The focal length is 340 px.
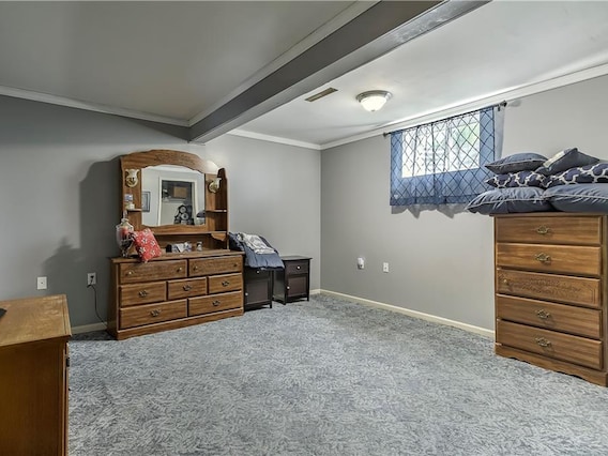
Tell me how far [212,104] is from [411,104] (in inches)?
80.3

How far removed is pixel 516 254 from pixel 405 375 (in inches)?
50.9

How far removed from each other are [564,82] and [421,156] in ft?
4.56

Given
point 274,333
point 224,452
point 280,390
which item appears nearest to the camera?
point 224,452

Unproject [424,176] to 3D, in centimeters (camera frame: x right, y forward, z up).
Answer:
(135, 391, 58)

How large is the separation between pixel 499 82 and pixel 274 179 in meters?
2.86

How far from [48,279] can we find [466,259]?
4121 millimetres

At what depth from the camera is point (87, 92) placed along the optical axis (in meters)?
3.12

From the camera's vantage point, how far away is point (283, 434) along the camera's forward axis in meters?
1.75

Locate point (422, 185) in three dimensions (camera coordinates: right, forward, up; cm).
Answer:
(133, 393, 48)

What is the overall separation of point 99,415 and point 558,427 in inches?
97.8

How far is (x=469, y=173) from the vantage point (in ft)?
11.5

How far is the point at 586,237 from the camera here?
2404mm

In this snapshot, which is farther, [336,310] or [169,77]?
[336,310]

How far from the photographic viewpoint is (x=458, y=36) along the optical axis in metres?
2.28

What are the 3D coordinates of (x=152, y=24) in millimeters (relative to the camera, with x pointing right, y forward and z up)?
(-930, 2065, 1250)

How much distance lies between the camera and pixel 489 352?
2906 millimetres

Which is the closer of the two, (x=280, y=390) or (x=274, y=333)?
(x=280, y=390)

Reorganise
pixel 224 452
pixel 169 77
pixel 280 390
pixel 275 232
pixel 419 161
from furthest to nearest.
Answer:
pixel 275 232 → pixel 419 161 → pixel 169 77 → pixel 280 390 → pixel 224 452

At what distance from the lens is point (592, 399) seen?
217 cm

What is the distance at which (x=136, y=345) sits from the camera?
9.74 feet

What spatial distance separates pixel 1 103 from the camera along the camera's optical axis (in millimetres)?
2971

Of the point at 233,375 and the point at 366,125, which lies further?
the point at 366,125
